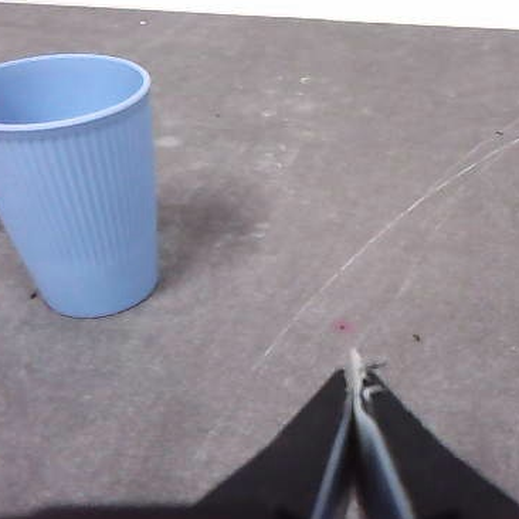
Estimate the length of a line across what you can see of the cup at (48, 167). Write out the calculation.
True size ≈ 12.0 cm
Edges: (43, 56), (56, 311)
Size in the image = √((56 - 43)² + (311 - 56)²) = 255 px
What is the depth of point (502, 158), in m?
0.454
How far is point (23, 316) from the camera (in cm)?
31.0
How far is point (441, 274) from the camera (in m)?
0.345
